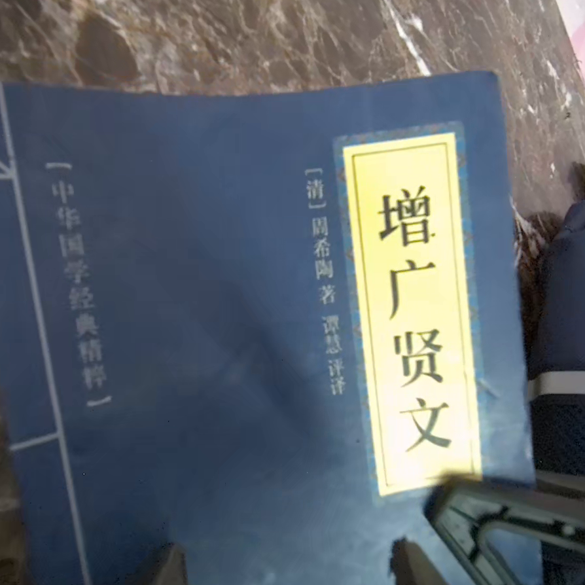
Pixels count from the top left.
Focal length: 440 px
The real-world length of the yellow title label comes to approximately 9cm.
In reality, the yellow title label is 3cm wide.
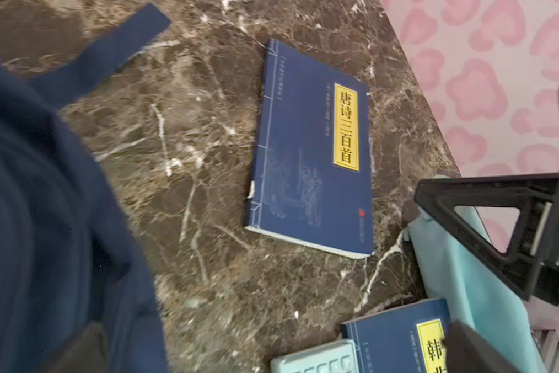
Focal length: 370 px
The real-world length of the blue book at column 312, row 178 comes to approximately 19cm.
